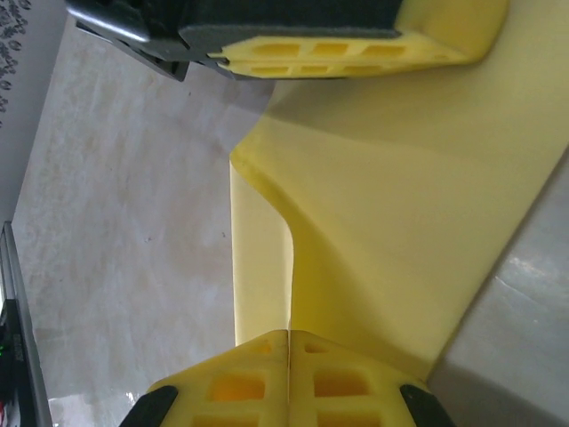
What's the camera's distance to the paper located at (400, 222)?
A: 14.5 centimeters
B: 6.0 centimeters
C: 22.5 centimeters
D: 9.3 centimeters
D
Find how much deeper point (385, 86) is than point (302, 42) in this image.
A: 6.8 centimeters
B: 3.7 centimeters
B
Could you estimate how far point (135, 44) is from the camera?
A: 6.7 centimeters
B: 13.9 centimeters
A
